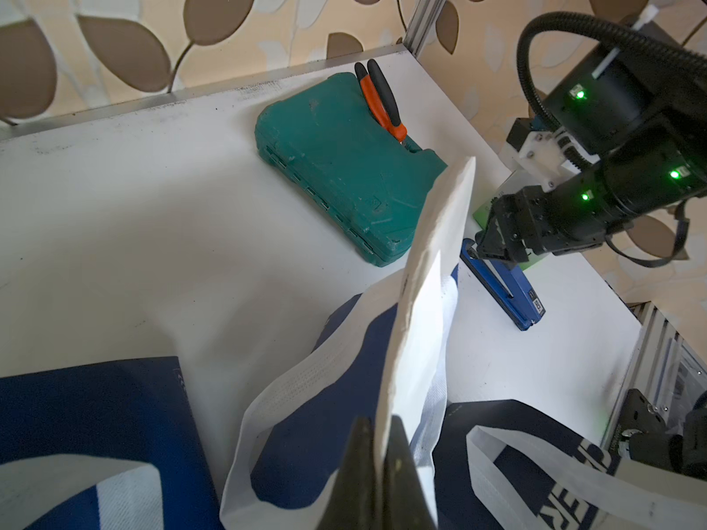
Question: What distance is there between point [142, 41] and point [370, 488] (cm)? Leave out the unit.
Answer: 48

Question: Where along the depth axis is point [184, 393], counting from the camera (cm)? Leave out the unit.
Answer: 27

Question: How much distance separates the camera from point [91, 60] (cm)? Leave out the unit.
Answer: 35

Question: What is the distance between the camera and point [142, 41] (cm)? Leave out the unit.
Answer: 36

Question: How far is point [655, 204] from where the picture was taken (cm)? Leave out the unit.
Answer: 21

